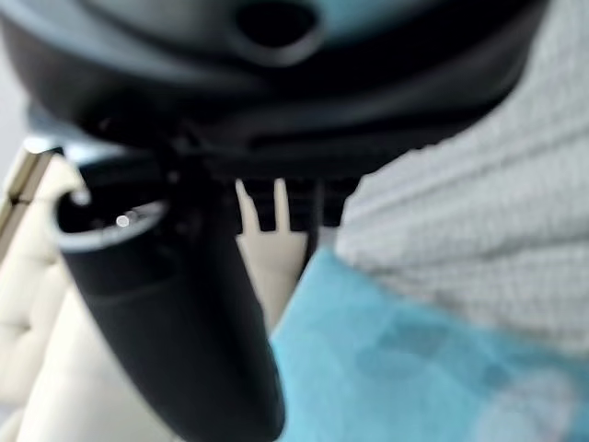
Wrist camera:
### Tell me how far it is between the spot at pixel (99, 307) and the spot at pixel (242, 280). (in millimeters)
~36 mm

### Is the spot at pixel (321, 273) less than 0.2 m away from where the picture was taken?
No

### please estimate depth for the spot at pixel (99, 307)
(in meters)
~0.068 m

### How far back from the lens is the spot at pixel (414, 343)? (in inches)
~8.9 in

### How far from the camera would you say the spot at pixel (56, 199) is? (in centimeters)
~6.6 cm

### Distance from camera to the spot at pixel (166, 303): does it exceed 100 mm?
No

